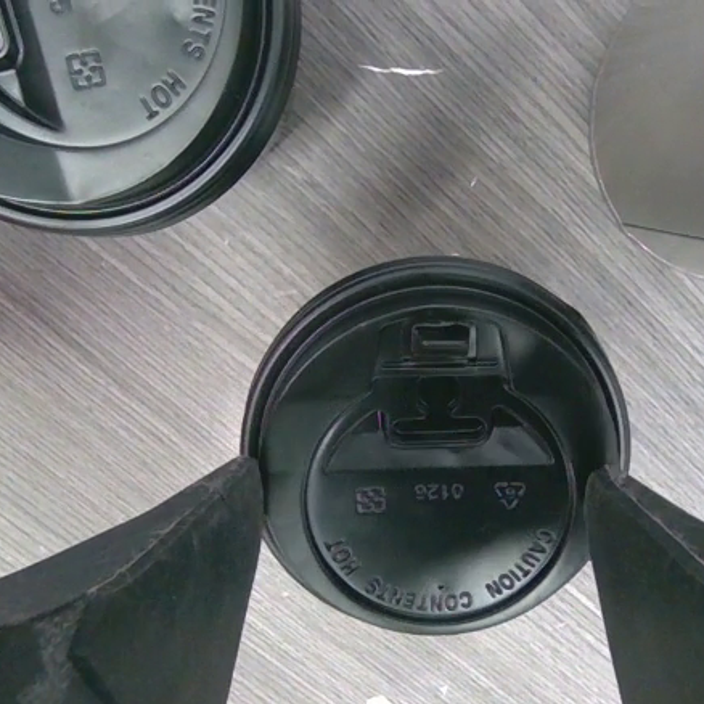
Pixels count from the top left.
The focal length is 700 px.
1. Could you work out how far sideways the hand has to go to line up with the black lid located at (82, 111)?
left: 0.063 metres
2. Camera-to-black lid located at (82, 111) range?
roughly 0.129 metres
